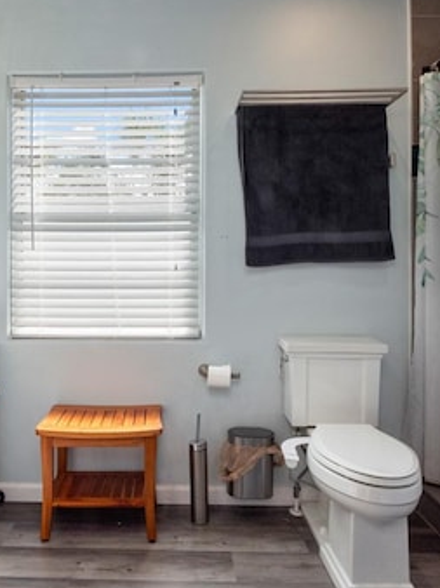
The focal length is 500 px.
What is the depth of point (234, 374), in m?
2.34
